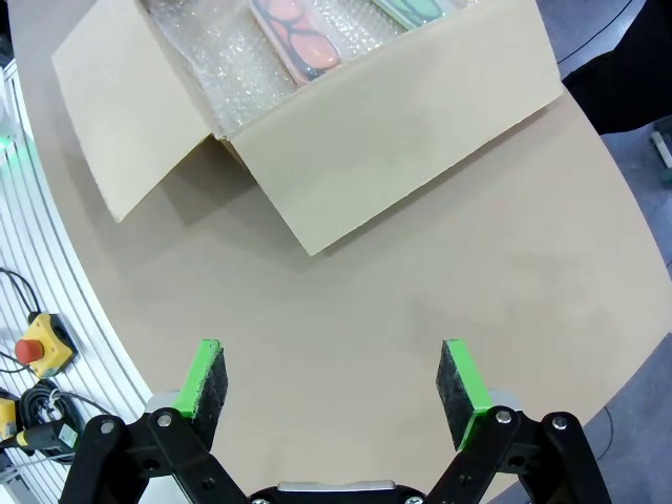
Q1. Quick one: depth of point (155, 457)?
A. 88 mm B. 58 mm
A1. A. 88 mm

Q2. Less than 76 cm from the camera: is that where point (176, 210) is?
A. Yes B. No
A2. A. Yes

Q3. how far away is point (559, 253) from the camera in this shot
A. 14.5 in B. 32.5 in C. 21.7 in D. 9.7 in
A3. A. 14.5 in

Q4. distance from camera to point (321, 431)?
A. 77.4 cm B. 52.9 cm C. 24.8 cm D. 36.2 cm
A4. D. 36.2 cm

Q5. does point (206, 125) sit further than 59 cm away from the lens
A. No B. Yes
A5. A. No

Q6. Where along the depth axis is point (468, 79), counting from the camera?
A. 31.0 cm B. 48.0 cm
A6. A. 31.0 cm

